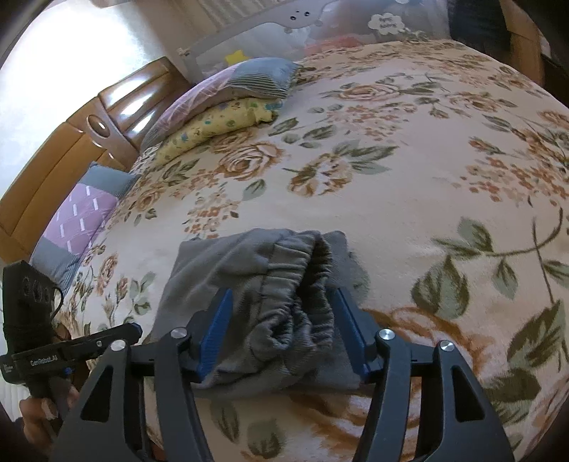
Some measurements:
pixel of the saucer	not in view
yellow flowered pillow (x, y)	(x=213, y=124)
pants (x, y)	(x=221, y=270)
